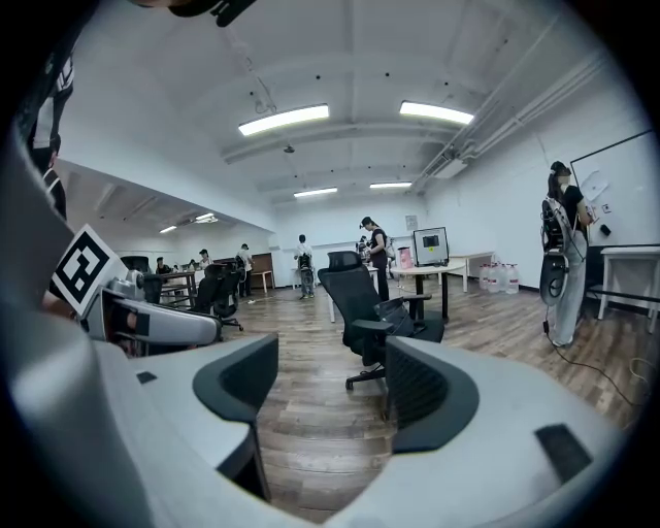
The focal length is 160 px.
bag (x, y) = (399, 316)
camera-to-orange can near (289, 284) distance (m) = Not in view.
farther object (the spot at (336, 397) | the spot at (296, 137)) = spot at (296, 137)
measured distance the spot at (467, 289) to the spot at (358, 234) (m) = 3.8
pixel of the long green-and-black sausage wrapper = Not in view.
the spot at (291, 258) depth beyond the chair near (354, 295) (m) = 4.5
